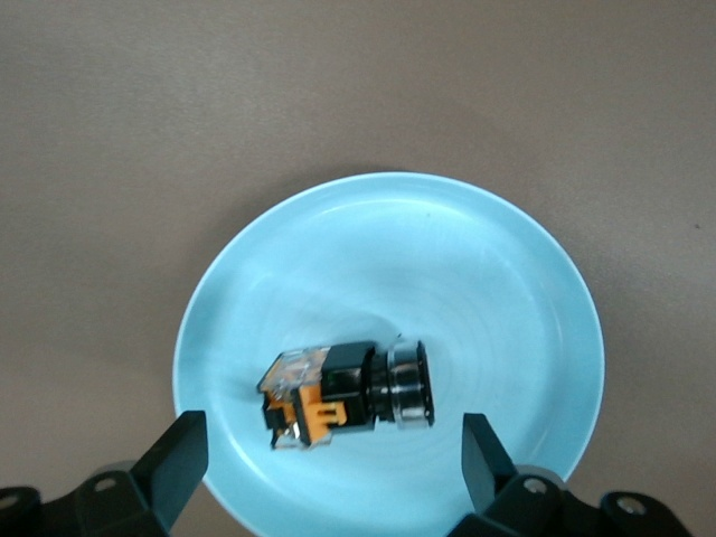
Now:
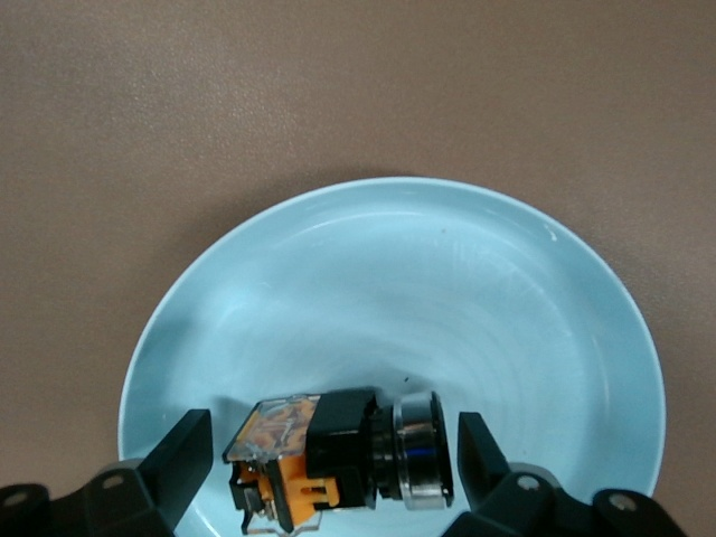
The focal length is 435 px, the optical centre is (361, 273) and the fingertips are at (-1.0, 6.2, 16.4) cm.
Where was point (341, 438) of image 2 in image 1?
[348, 374]
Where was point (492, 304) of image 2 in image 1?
[469, 274]
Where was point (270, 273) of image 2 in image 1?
[289, 249]
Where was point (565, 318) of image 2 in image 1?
[528, 285]
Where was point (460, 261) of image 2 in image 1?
[442, 239]
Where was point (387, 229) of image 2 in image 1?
[383, 214]
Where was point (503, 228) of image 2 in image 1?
[477, 213]
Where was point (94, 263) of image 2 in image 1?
[150, 242]
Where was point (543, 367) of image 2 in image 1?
[510, 326]
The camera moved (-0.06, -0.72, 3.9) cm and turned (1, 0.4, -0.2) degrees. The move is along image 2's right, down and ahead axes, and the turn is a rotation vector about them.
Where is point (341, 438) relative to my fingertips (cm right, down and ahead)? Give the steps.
Same point in image 1: (348, 374)
Lens distortion: small
Corrected for the turn = (348, 374) rotated by (-1, -0.4, 0.2) degrees = (345, 382)
Shift in y = 382 - 438 = -56 px
Pixels from centre = 382 - 273 = 109 px
Depth = (focal length * move down - pixels from centre * move ahead) / shift = (435 * (-0.72) - 109 * 3.9) / (-56) = (-313.2 - 425.1) / (-56) = -738.3 / (-56) = 13.2 cm
Right of the camera = (x - centre x) * depth / focal length = (341 - 361) * 13.2 / 435 = -0.6 cm
Down from the camera = (y - centre y) * depth / focal length = (438 - 273) * 13.2 / 435 = 5.0 cm
Offset = (right, down, depth) - fingertips = (-0.6, 5.0, 13.2) - (-1.0, 6.2, 16.4) = (0.4, -1.2, -3.2) cm
Would the fingertips close on that exact spot? maybe
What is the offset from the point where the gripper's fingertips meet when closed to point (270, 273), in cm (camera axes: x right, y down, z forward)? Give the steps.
Same point in image 1: (289, 249)
Lens distortion: small
Corrected for the turn = (289, 249) rotated by (-1, -0.4, 0.2) degrees = (286, 256)
Shift in y = 256 - 273 = -17 px
Pixels from centre = 256 - 273 = -17 px
Depth = (focal length * move down - pixels from centre * move ahead) / shift = (435 * (-0.72) - (-17) * 3.9) / (-17) = (-313.2 - (-66.3)) / (-17) = -246.9 / (-17) = 14.5 cm
Right of the camera = (x - centre x) * depth / focal length = (270 - 361) * 14.5 / 435 = -3.0 cm
Down from the camera = (y - centre y) * depth / focal length = (273 - 273) * 14.5 / 435 = 0.0 cm
Offset = (right, down, depth) - fingertips = (-3.0, 0.0, 14.5) - (-1.0, 6.2, 16.4) = (-2.0, -6.2, -1.9) cm
Would the fingertips close on that exact spot? no
